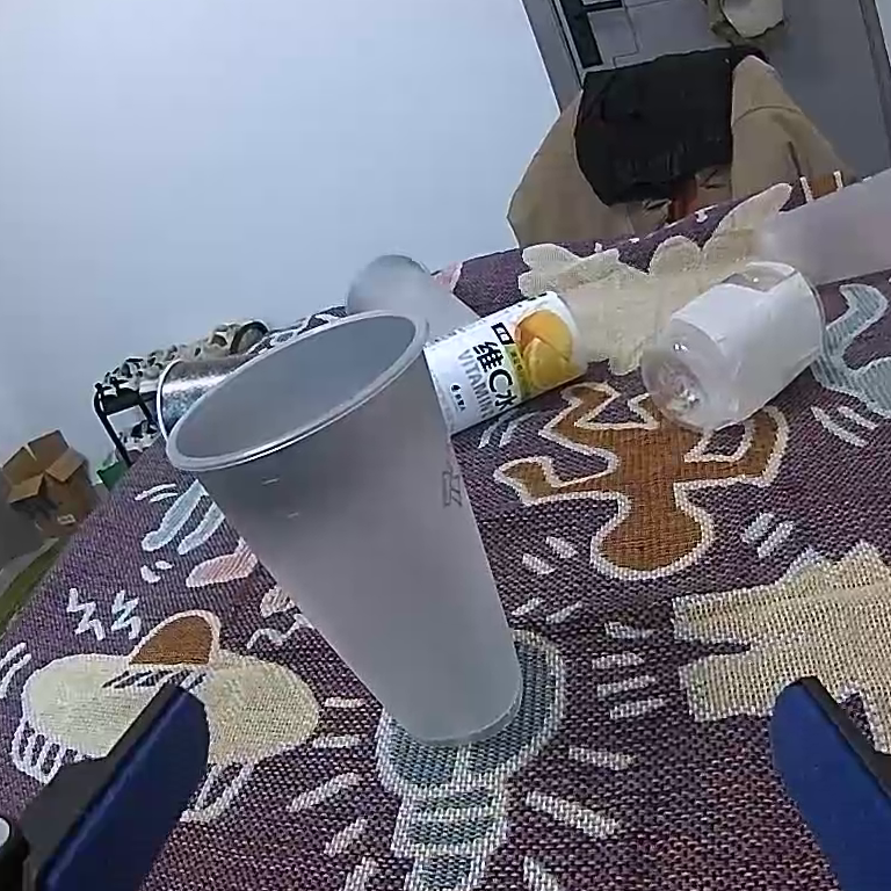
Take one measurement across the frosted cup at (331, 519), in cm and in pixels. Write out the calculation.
Real size ~ 13.9 cm
Edges: (282, 345), (387, 712)
Apparent size = sqrt((387 - 282)**2 + (712 - 345)**2) = 382 px
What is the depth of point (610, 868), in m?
0.200
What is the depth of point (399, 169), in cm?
179.6
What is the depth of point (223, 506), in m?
0.196
